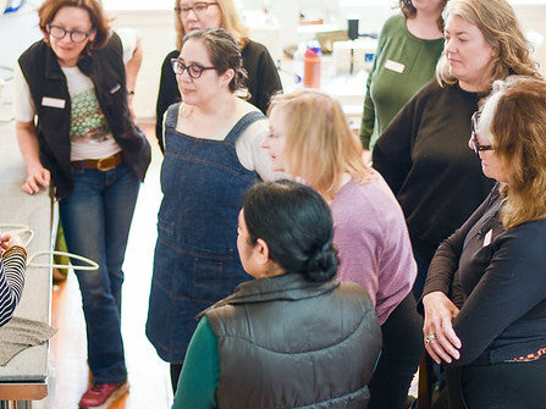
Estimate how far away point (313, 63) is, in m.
5.195
